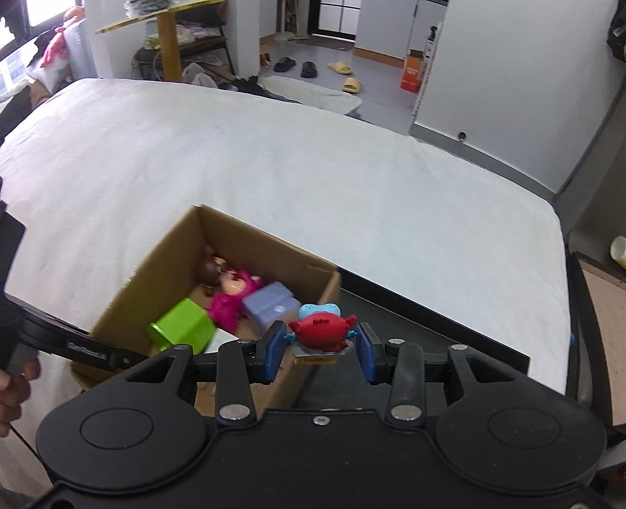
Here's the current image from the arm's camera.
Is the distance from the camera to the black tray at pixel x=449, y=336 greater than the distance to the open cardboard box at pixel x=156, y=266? yes
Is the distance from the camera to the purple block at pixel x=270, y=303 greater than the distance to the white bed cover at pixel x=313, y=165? no
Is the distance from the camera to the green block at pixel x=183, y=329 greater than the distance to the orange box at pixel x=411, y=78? no
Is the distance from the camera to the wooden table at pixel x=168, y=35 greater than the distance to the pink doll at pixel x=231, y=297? yes
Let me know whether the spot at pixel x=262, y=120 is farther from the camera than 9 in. yes
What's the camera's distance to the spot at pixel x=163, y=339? 222 mm
